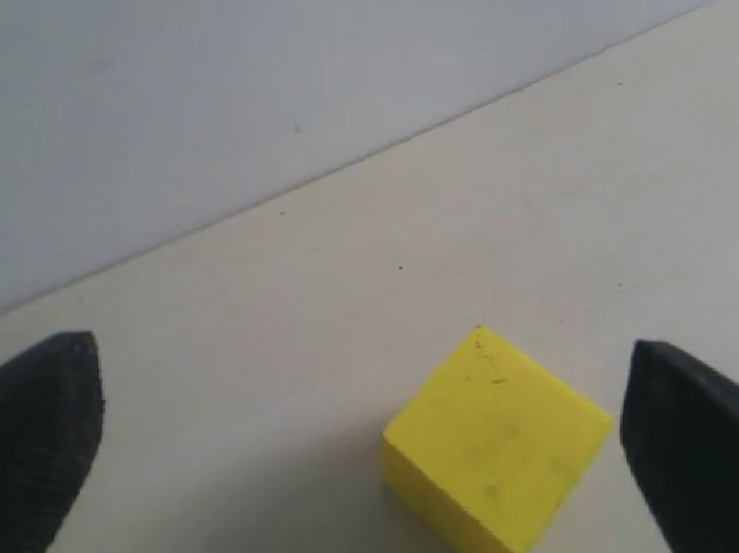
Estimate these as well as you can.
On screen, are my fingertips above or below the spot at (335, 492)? above
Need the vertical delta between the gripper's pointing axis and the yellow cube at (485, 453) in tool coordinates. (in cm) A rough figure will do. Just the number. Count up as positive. -9
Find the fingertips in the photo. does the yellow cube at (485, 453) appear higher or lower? lower
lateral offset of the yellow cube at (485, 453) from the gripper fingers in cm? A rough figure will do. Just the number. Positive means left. -4
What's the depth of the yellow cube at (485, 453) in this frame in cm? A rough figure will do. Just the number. 23
